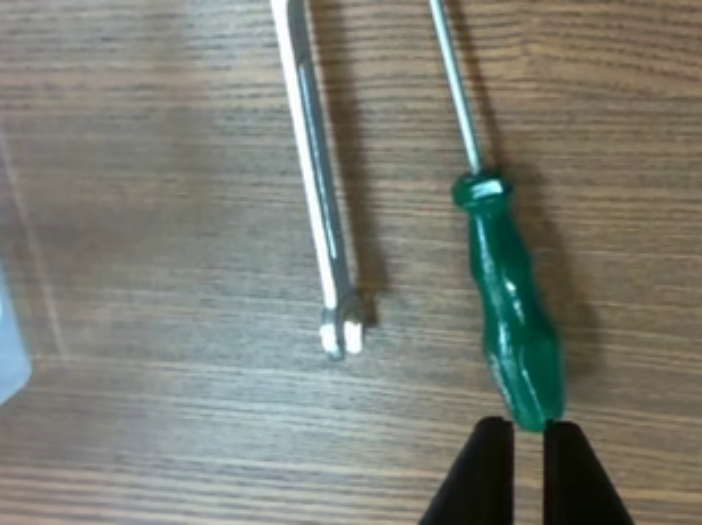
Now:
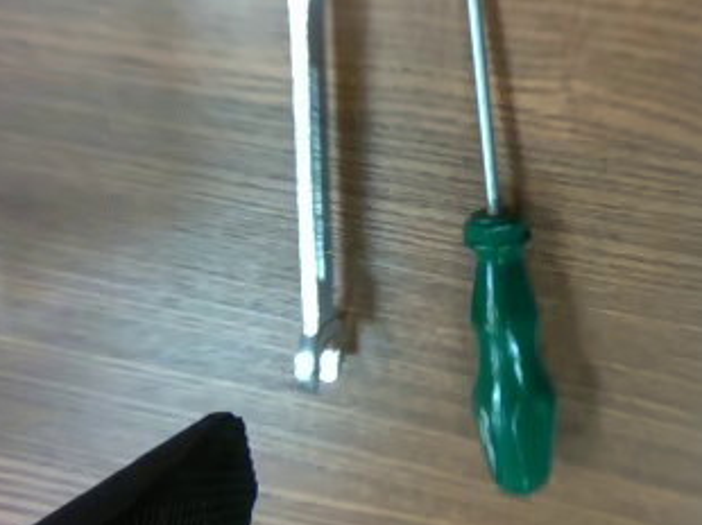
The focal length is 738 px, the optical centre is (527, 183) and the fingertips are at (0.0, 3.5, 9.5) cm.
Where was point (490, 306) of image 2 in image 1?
[485, 257]
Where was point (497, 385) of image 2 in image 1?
[501, 329]
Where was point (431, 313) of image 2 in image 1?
[438, 277]
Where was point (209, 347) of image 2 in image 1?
[247, 339]
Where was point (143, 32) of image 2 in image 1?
[153, 60]
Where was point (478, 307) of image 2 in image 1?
[475, 260]
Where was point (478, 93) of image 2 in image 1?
[448, 68]
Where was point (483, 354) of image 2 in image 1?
[486, 302]
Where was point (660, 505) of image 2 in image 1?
[671, 430]
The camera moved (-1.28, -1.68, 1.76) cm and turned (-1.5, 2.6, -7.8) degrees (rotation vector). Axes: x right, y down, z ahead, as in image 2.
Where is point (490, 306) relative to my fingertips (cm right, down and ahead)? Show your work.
In image 1: (485, 257)
Lens distortion: small
Without the rotation = (485, 257) rotated by (1.5, -2.6, 7.8) degrees = (443, 229)
Parallax in y = 229 - 306 = -77 px
Pixels from centre = 229 - 183 = 46 px
Depth = (focal length * move down - pixels from centre * move ahead) / parallax = (738 * (-1.68) - 46 * 1.76) / (-77) = (-1239.84 - 80.96) / (-77) = -1320.8 / (-77) = 17.2 cm
Right of the camera = (x - centre x) * depth / focal length = (490 - 527) * 17.2 / 738 = -0.9 cm
Down from the camera = (y - centre y) * depth / focal length = (306 - 183) * 17.2 / 738 = 2.9 cm
From the fingertips = (right, down, depth) - fingertips = (-0.9, 2.9, 17.2) - (0.0, 3.5, 9.5) = (-0.9, -0.6, 7.7) cm
Would the fingertips close on that exact spot? no
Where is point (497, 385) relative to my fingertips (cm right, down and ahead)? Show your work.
In image 1: (501, 329)
Lens distortion: small
Without the rotation = (501, 329) rotated by (1.5, -2.6, 7.8) degrees = (449, 302)
Parallax in y = 302 - 385 = -83 px
Pixels from centre = 302 - 183 = 119 px
Depth = (focal length * move down - pixels from centre * move ahead) / parallax = (738 * (-1.68) - 119 * 1.76) / (-83) = (-1239.84 - 209.44) / (-83) = -1449.28 / (-83) = 17.5 cm
Right of the camera = (x - centre x) * depth / focal length = (497 - 527) * 17.5 / 738 = -0.7 cm
Down from the camera = (y - centre y) * depth / focal length = (385 - 183) * 17.5 / 738 = 4.8 cm
From the fingertips = (right, down, depth) - fingertips = (-0.7, 4.8, 17.5) - (0.0, 3.5, 9.5) = (-0.7, 1.3, 8.0) cm
Would the fingertips close on that exact spot? no
